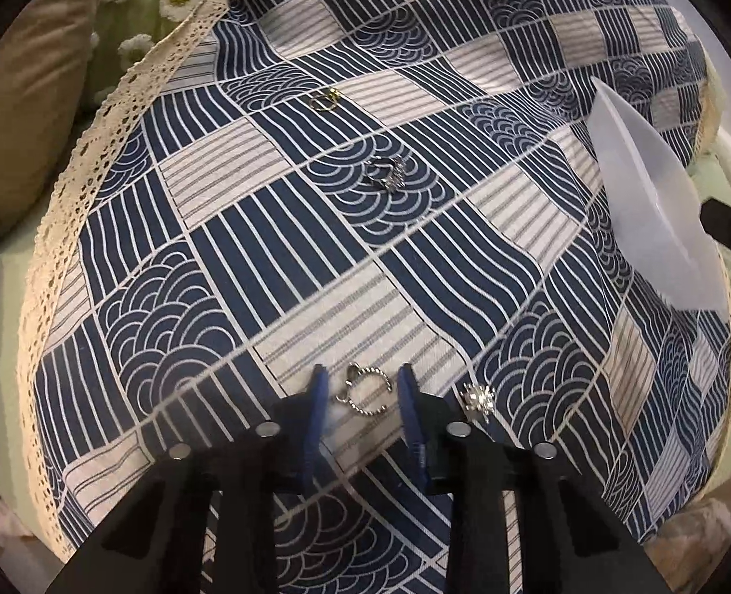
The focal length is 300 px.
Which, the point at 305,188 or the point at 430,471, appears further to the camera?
the point at 305,188

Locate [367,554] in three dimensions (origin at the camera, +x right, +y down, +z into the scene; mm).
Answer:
(2, 121, 100)

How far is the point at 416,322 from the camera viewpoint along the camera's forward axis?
5.52 inches

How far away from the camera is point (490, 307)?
0.15 m

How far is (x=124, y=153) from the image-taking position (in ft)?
0.48

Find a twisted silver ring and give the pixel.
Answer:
(368, 396)

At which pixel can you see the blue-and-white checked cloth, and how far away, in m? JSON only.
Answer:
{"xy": [262, 250], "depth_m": 0.142}

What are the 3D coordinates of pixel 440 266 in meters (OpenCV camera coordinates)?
(0.040, -0.016, 0.153)

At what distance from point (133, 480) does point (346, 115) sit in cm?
26.3

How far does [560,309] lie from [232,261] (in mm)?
190

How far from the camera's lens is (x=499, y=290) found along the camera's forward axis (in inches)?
5.99

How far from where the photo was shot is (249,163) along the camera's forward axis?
0.524 feet

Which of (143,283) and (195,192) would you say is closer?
(143,283)

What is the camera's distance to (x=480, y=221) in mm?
167

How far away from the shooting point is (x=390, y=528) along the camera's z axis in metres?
0.11

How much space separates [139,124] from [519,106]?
35.4 centimetres

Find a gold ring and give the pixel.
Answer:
(325,99)

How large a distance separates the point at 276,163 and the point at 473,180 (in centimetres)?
12.8

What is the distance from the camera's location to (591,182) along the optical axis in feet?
0.70

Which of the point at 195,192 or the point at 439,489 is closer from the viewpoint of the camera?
the point at 439,489
